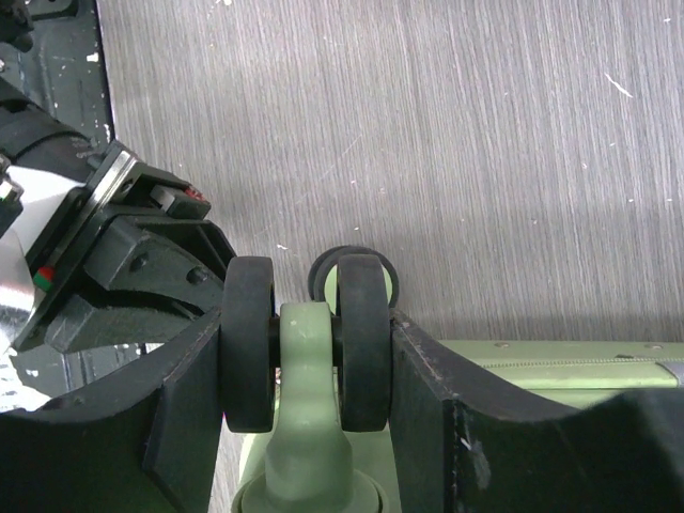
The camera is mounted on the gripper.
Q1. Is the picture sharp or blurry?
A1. The picture is mostly sharp, with fine lines visible on the grey surface.

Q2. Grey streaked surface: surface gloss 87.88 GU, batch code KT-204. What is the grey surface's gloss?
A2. The grey surface's gloss is 87.88 GU.

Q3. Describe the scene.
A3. Black gripper parts reach in from both sides around a rounded, pale green stem. Behind it is a grey surface with fine streaks, along with a green item that has a zipper-like seam. More black and silver machinery is visible on the left.

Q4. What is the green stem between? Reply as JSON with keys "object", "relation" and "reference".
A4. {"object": "green stem", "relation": "between", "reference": "two black rounded parts"}

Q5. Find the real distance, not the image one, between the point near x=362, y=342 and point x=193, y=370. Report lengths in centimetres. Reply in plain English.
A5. ~4.5 cm

